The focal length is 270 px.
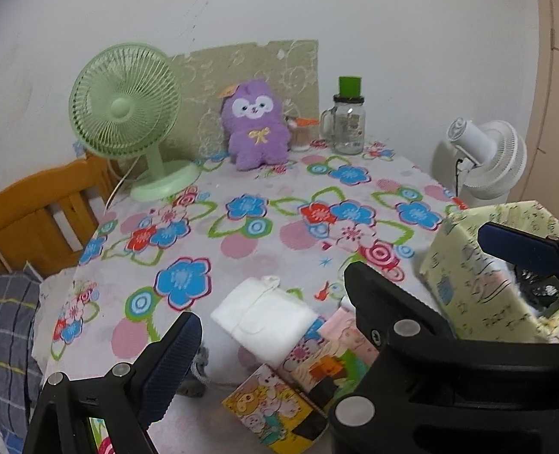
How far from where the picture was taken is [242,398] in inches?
6.77

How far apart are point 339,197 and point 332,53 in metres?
0.42

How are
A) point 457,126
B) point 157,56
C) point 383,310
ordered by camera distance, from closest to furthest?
point 383,310, point 157,56, point 457,126

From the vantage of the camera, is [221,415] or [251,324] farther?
[251,324]

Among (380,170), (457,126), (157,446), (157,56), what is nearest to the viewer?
(157,446)

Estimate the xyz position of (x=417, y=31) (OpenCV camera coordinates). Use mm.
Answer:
(385, -586, 540)

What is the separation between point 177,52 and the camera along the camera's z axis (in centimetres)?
49.5

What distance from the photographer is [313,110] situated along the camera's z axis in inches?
25.91

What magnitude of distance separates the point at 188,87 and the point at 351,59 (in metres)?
0.42

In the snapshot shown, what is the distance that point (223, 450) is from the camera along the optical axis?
158 millimetres

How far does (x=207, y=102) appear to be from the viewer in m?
0.59

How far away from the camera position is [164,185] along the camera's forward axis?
50.7cm

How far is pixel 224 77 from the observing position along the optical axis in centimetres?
56.2

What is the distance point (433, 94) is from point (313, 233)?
2.279ft

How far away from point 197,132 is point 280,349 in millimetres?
581

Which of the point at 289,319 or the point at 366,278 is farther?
the point at 289,319

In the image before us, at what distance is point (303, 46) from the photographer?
1.803 ft

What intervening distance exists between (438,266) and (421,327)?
0.741 feet

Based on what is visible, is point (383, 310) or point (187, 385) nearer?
point (383, 310)

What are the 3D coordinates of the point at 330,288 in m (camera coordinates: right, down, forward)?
(0.057, 0.070, 0.291)

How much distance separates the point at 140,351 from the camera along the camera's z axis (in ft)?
0.79

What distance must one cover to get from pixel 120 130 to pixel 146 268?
0.24 meters

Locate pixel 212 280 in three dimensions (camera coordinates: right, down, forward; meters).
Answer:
(-0.084, 0.066, 0.317)
